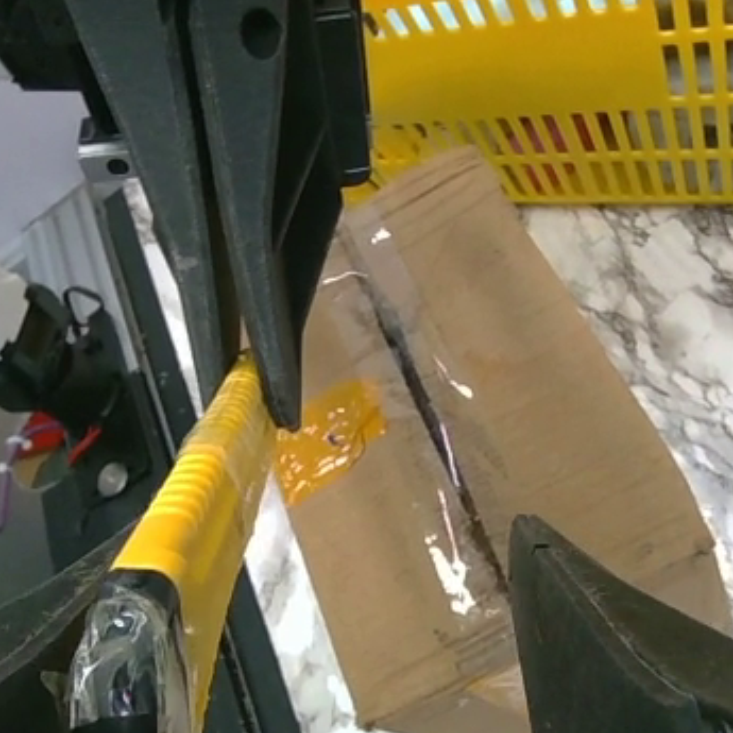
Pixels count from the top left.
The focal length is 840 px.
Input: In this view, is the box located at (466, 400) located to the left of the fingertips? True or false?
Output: False.
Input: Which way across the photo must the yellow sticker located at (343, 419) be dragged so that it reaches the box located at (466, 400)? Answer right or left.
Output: Right.
